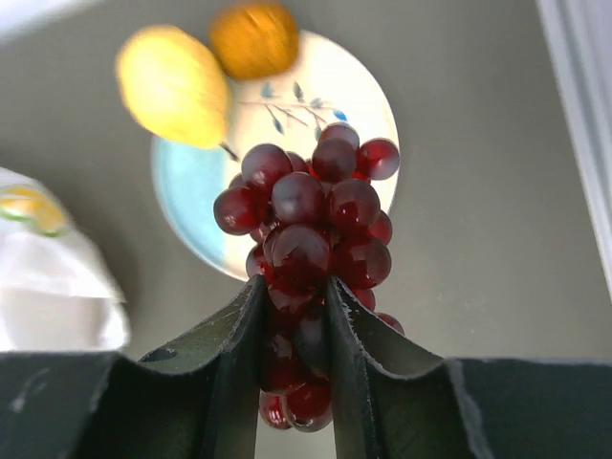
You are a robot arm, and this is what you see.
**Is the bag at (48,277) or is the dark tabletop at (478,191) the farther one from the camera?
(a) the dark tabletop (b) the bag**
(a) the dark tabletop

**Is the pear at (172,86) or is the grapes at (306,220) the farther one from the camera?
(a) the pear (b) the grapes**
(a) the pear

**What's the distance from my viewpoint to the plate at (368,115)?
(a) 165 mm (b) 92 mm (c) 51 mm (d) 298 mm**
(d) 298 mm

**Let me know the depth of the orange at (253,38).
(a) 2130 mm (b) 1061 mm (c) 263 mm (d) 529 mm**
(c) 263 mm

